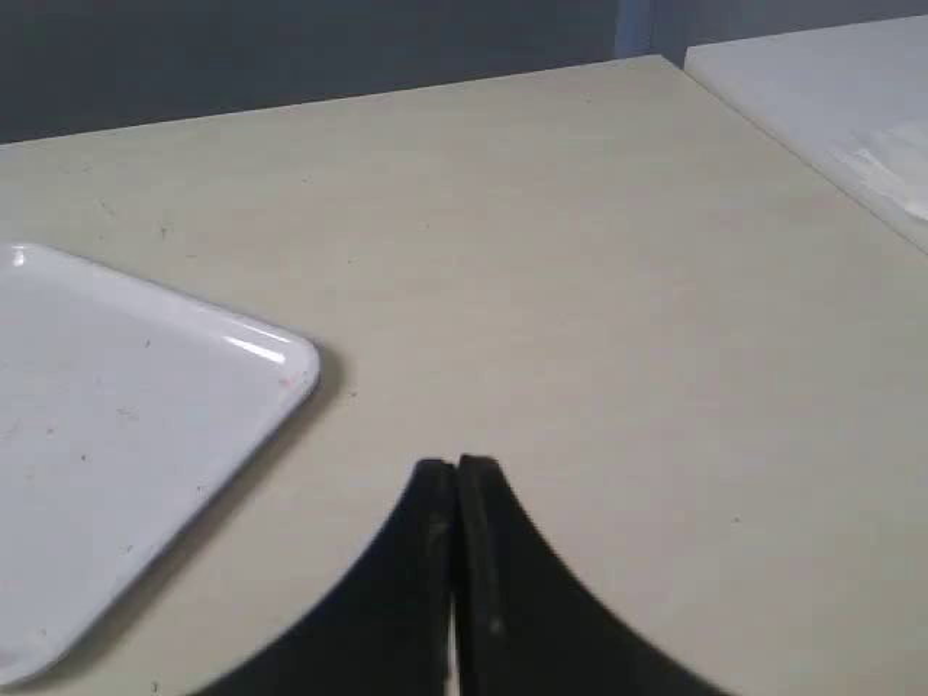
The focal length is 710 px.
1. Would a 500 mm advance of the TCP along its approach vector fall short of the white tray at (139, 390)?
No.
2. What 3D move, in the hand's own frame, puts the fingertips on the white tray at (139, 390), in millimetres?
159 mm to the left; 89 mm down; 228 mm forward.
